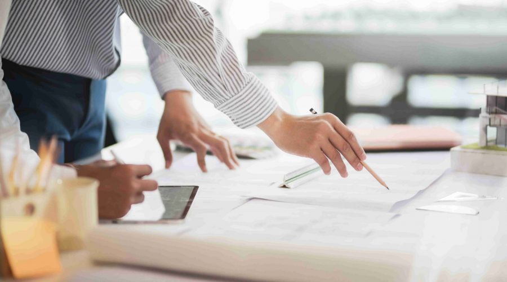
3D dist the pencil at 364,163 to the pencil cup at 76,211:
54 centimeters
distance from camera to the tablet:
127 centimeters
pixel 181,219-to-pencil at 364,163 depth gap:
19 centimeters
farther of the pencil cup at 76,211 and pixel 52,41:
pixel 52,41
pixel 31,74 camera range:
155 centimeters
